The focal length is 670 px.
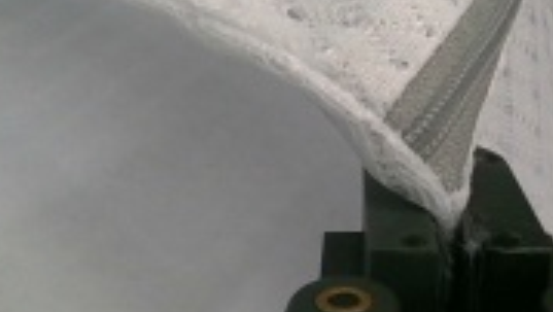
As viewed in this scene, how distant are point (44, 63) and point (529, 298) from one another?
0.098m

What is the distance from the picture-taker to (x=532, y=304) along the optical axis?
0.075m

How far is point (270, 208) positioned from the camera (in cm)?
13.3

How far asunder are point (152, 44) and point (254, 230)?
0.140ft

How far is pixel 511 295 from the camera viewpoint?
7.5 centimetres

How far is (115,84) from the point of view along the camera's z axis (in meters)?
0.134

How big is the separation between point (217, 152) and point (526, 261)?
73mm

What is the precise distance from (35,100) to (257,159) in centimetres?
4.2

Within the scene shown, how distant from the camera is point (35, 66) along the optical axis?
0.132 meters

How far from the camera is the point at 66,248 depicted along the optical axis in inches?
4.75

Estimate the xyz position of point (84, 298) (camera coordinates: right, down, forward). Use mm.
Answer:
(-32, 24, 118)

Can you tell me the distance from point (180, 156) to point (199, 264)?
0.84 inches

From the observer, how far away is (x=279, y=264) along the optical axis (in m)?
0.130

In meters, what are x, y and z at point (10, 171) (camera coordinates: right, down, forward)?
(-0.046, 0.003, 0.123)

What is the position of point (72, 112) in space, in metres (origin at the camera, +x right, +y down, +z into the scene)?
(-0.037, -0.008, 0.130)

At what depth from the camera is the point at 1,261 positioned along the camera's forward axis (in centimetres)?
11.7

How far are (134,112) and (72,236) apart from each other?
1.04 inches

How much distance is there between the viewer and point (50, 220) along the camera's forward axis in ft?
0.400
